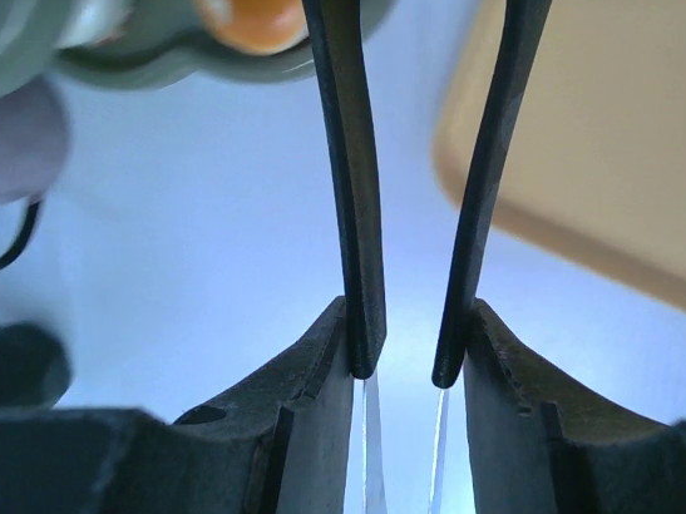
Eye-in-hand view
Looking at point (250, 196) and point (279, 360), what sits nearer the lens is point (279, 360).
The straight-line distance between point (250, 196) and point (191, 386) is 14.7 cm.
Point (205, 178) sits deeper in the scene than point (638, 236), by 8.5 cm.
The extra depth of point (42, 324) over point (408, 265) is 12.9 cm.
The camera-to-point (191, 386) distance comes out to 37.7 cm.
